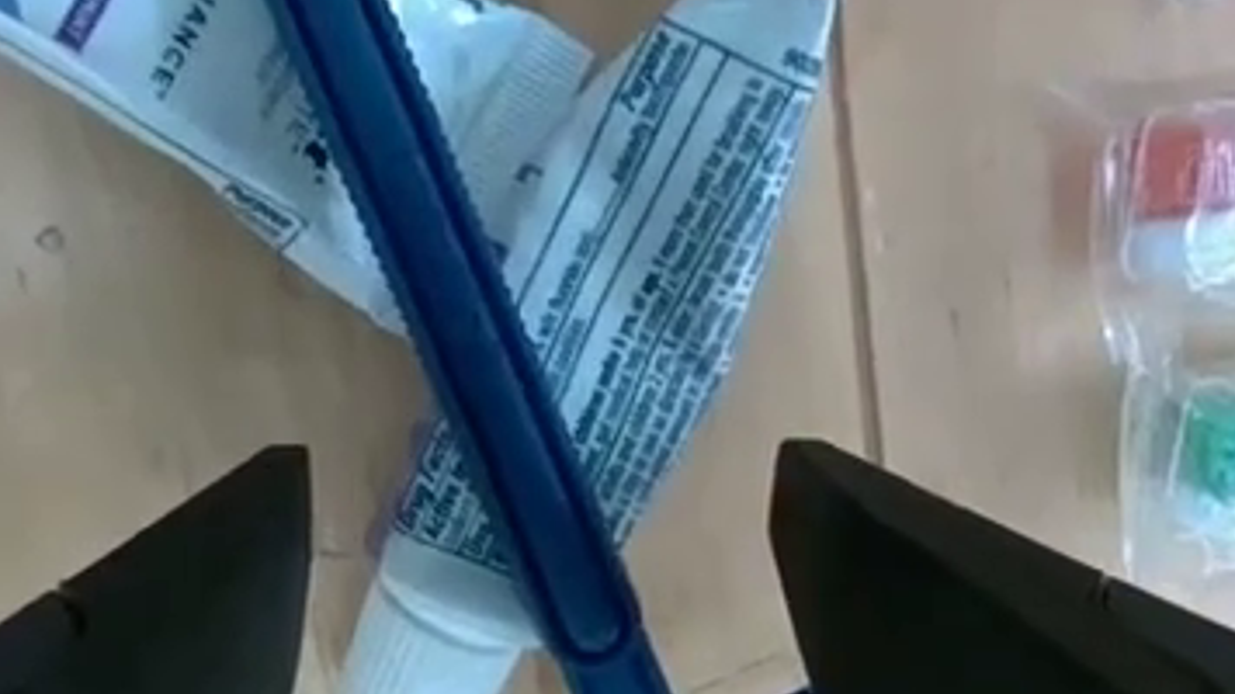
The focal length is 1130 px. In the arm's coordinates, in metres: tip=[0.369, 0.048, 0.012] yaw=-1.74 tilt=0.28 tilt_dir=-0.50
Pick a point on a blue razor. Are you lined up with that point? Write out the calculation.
Blue razor: pixel (435, 289)
Going straight down, the gripper lands at: (565, 512)
Gap right in the picture ≈ -0.013 m
Gap up in the picture ≈ 0.022 m
Picture right, in the arm's axes = (cos(yaw), sin(yaw)) = (cos(-1.74), sin(-1.74)) = (-0.168, -0.986)
Picture up, in the arm's axes = (-sin(yaw), cos(yaw)) = (0.986, -0.168)
Move = gap right × picture right + gap up × picture up = -0.013 × (-0.168, -0.986) + 0.022 × (0.986, -0.168) = (0.024, 0.009) m
Goal = tip + move = (0.369, 0.048) + (0.024, 0.009) = (0.393, 0.057) m
Distance to move = √(0.024² + 0.009²) = 0.026 m
Lined up (within 0.02 m)? 0.026 ≥ 0.02, so no
